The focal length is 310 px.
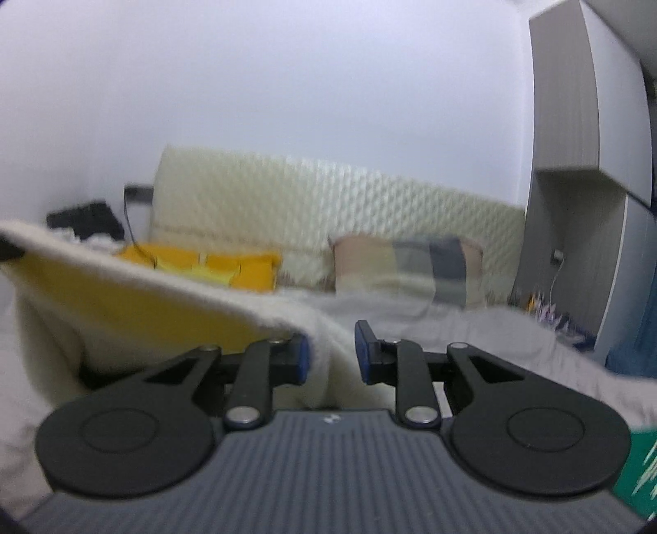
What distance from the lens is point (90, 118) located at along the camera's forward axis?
103.3 centimetres

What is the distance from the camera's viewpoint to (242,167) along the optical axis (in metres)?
1.177

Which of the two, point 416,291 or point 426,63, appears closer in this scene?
point 416,291

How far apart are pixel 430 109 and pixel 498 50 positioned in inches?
27.76

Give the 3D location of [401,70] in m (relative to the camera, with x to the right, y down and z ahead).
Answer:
(0.333, -0.912, 1.275)

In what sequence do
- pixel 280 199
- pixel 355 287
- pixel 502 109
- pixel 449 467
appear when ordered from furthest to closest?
pixel 502 109, pixel 280 199, pixel 355 287, pixel 449 467

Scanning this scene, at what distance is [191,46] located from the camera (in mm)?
1113

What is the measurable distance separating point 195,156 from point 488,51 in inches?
65.88

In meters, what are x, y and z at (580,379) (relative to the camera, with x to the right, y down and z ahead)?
(0.665, 0.335, 0.563)

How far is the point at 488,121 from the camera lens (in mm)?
1379

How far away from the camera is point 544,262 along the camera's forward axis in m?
1.464

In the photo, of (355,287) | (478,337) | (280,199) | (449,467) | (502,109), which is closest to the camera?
(449,467)

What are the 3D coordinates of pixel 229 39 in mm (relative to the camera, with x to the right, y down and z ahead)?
(-510, -1054, 1138)

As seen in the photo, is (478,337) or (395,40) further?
(395,40)

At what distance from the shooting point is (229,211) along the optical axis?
118.2cm

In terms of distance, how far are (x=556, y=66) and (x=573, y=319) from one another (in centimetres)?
143.3

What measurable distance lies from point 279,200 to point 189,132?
0.552 meters

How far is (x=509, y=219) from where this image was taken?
4.446 feet

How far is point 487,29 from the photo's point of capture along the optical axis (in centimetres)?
126.7

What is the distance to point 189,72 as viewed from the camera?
3.737ft

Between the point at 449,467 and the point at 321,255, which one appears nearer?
the point at 449,467

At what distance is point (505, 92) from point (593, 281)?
118.5 centimetres

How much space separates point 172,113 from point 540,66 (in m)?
2.010
